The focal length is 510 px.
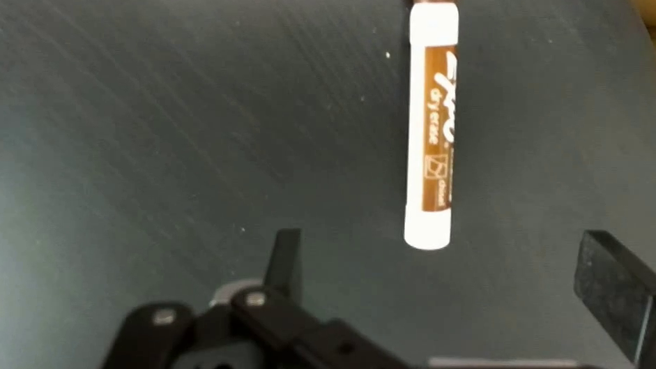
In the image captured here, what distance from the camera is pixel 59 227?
0.696 feet

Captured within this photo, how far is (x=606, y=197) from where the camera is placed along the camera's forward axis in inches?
8.73

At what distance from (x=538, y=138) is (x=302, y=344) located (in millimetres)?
158

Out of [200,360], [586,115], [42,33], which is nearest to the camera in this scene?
[200,360]

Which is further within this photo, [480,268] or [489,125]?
[480,268]

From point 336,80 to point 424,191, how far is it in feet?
0.181

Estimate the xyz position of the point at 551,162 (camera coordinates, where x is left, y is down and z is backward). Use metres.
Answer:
(-0.095, -0.009, -0.215)

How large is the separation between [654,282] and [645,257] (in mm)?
128

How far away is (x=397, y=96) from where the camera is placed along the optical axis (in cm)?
20.2

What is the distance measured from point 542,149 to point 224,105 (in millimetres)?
132

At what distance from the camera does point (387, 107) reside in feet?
0.667

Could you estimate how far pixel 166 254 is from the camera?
219 mm

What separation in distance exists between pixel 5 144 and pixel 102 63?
5.0 cm

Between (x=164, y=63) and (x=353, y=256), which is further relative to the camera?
(x=353, y=256)

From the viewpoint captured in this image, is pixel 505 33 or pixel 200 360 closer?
pixel 200 360

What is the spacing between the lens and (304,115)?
0.665 feet

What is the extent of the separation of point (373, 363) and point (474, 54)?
0.146 meters

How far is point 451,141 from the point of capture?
194 millimetres

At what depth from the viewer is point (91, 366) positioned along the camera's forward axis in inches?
9.25

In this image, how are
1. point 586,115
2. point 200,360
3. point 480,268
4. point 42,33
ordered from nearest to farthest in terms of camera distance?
point 200,360 → point 42,33 → point 586,115 → point 480,268

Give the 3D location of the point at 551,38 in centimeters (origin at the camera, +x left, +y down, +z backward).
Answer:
(-8.7, -5.7, -19.8)

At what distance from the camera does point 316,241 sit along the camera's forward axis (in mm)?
221

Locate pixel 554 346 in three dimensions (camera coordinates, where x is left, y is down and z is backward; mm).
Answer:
(-111, 79, -247)
